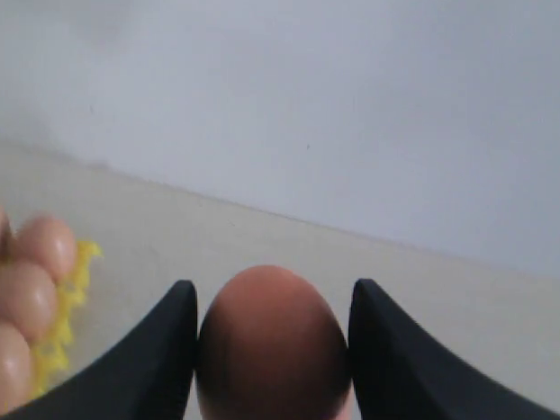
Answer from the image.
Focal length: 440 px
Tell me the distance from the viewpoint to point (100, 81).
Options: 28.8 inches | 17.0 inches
17.0 inches
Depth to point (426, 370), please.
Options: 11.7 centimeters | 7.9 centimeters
7.9 centimeters
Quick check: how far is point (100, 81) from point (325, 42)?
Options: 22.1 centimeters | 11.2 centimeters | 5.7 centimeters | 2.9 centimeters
22.1 centimeters
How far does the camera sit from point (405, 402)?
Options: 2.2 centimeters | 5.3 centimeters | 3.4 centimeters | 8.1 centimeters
8.1 centimeters
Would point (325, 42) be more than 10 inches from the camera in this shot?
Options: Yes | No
Yes
